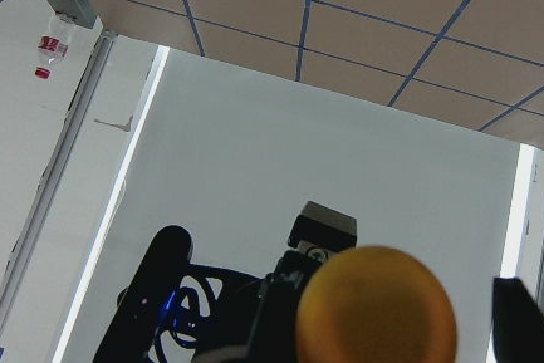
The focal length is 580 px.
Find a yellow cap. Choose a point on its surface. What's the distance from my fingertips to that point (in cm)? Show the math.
Where the fingertips would meet: pixel (395, 316), depth ≈ 16.0 cm
Yellow cap: pixel (376, 320), depth ≈ 12.7 cm
Forward = object depth - fingertip depth = 12.7 - 16.0 = -3.3 cm
Right of the fingertips ≈ -0.7 cm
Down from the fingertips ≈ -1.1 cm
Distance = √(forward² + right² + down²) = √((-3.3)² + (-0.7)² + (-1.1)²) = 3.5 cm
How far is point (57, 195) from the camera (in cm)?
129.1
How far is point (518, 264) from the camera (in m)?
2.279
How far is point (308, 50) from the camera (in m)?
1.241
